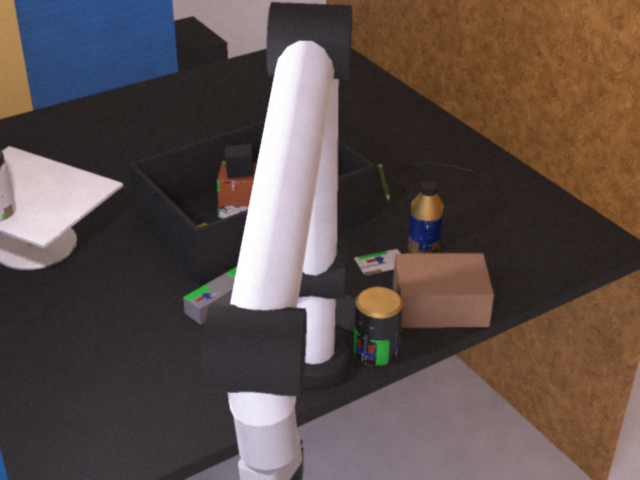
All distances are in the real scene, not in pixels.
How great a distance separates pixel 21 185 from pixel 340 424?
984mm

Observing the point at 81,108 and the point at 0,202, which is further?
the point at 81,108

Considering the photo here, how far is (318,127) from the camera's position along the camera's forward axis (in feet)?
3.646

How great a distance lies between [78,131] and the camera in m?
2.238

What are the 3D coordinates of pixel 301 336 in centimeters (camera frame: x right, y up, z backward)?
(-1.7, -9.0, -96.2)

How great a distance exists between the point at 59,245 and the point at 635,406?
1437mm

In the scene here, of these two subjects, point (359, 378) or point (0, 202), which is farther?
point (0, 202)

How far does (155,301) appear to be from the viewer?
177.3 cm

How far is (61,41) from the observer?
280.0cm

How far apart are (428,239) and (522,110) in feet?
1.389

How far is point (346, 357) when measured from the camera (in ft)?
5.299

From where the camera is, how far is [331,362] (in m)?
1.603

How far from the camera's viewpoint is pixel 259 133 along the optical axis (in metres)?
2.043

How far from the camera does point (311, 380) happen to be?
158.8cm

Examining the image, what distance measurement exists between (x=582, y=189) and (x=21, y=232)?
106.8 cm

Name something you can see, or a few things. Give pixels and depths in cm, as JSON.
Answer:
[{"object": "can", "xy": [377, 326], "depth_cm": 159.3}, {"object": "box", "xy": [443, 290], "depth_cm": 169.3}]

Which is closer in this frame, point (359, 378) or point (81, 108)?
point (359, 378)

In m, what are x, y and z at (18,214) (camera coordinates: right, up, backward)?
(-0.521, 0.044, -1.773)
